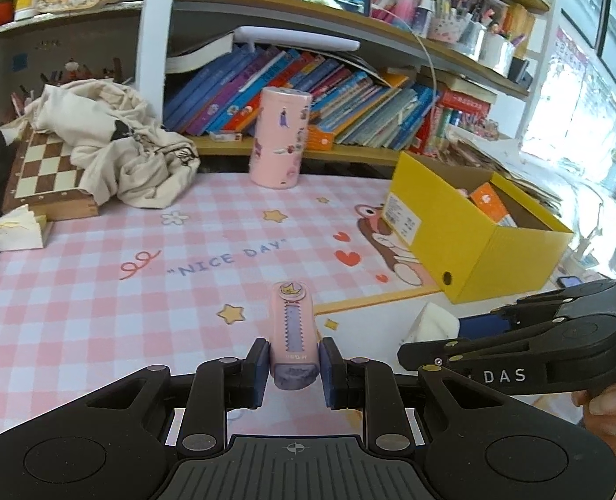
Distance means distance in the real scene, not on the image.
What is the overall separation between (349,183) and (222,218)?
0.966 ft

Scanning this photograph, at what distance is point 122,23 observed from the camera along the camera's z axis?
543 mm

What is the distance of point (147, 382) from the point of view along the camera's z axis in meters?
0.08

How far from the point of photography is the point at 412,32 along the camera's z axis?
54.0cm

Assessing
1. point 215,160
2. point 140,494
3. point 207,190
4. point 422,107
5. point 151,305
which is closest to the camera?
point 140,494

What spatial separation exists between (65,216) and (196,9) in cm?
45.0

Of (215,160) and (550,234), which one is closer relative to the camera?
(550,234)

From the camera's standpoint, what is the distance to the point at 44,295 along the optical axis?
0.26 meters

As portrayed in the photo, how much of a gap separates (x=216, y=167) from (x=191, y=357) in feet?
1.40

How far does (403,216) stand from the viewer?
48.6cm

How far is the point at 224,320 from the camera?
297 mm

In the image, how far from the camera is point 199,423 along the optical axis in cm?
6.4

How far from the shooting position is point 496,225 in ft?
1.05

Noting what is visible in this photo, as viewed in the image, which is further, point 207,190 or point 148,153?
point 207,190

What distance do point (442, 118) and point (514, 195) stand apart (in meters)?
0.36

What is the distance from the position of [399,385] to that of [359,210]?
1.552 ft

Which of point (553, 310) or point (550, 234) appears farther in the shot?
point (550, 234)

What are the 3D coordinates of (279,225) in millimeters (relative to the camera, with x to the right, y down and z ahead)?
(-39, -35, 457)

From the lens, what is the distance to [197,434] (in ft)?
0.20

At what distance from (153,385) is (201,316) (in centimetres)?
22.5

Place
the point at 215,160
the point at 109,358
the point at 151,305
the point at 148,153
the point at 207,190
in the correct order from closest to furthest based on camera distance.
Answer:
the point at 109,358 < the point at 151,305 < the point at 148,153 < the point at 207,190 < the point at 215,160

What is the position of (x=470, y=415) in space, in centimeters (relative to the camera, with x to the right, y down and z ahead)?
(3.8, 3.8, 6.3)

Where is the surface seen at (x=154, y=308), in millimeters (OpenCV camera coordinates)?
(-146, 55, 288)
